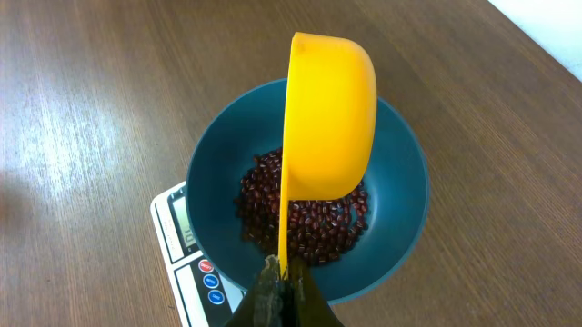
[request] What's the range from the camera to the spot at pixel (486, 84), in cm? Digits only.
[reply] 34.4
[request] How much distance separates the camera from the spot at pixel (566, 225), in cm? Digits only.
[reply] 27.6
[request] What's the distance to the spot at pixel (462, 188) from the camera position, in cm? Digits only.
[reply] 29.8
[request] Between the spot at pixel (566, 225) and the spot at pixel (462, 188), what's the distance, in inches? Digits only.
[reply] 3.7
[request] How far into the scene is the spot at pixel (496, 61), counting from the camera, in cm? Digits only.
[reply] 35.5
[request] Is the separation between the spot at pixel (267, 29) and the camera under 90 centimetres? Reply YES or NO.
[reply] YES
